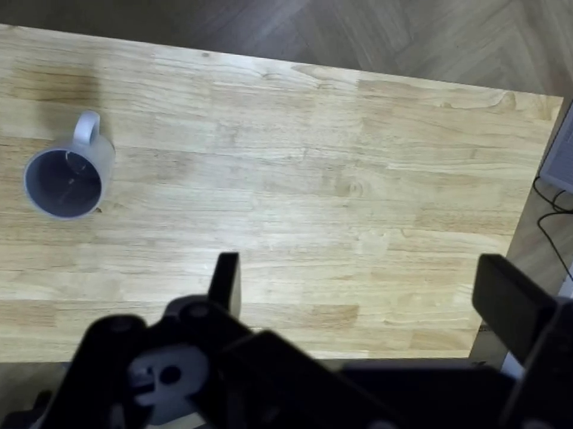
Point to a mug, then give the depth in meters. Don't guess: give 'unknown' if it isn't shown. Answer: <70, 176>, 0.59 m
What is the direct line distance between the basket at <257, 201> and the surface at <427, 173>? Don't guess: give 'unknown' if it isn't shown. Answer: unknown
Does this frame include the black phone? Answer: No
